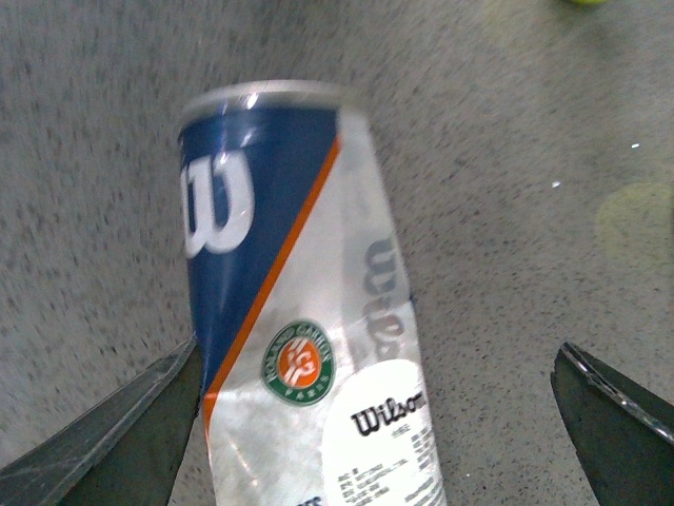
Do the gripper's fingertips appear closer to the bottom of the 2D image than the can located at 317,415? Nope.
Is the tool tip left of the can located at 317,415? nope
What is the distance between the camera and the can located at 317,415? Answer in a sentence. The camera sees the can located at 317,415 at a depth of 127 mm.
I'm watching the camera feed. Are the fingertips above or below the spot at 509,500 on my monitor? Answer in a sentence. In the 2D image, the fingertips are above the spot at 509,500.
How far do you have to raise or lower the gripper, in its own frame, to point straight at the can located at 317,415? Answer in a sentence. To bring the jaws onto the can located at 317,415 vertically in the wrist view, the gripper should travel 35 mm down.
